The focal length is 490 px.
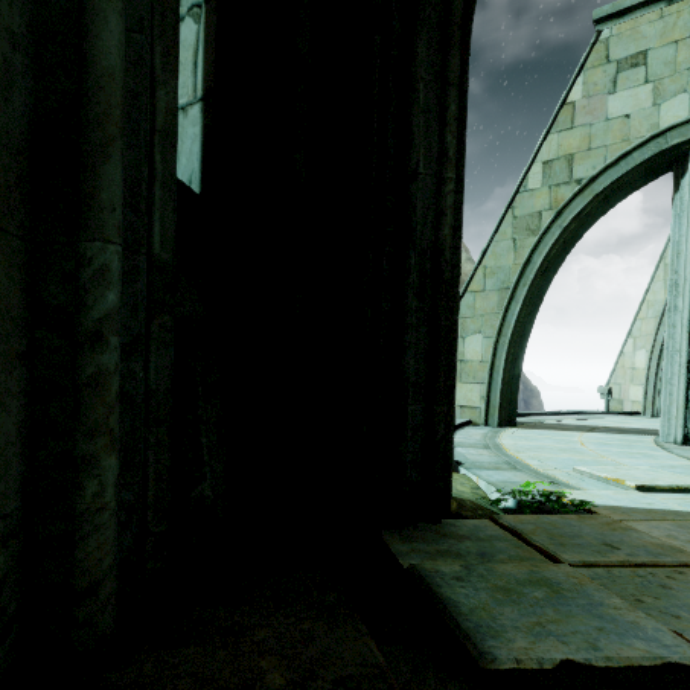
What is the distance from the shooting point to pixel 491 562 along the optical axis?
2469 millimetres

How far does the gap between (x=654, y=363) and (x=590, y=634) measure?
499 inches

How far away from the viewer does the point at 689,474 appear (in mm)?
5207

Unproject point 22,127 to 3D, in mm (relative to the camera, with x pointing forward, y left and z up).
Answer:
(1154, 792, 526)

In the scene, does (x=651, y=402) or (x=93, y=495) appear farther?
(x=651, y=402)

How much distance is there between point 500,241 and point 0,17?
8704mm

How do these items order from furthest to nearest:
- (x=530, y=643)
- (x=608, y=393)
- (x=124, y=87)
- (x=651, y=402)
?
(x=608, y=393) → (x=651, y=402) → (x=530, y=643) → (x=124, y=87)

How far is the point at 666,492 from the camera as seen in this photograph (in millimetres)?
4294

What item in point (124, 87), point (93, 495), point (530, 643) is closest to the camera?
point (93, 495)

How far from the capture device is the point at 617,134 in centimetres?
815

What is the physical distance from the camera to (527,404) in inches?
2075

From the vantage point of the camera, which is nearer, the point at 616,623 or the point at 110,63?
the point at 110,63

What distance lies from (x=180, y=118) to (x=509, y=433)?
22.9 feet

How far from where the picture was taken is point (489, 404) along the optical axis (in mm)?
8861

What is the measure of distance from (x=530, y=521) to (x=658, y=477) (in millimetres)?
2224

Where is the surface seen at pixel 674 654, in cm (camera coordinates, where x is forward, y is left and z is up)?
(166, -108, -103)

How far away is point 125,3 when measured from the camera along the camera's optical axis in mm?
1302

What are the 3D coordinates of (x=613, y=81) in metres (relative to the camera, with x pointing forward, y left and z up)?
(8.24, -3.98, 3.92)

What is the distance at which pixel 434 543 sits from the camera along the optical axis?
8.87 ft

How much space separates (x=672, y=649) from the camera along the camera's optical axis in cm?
169

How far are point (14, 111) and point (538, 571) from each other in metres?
2.58

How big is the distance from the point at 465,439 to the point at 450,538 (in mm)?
4420

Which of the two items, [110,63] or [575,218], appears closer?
[110,63]
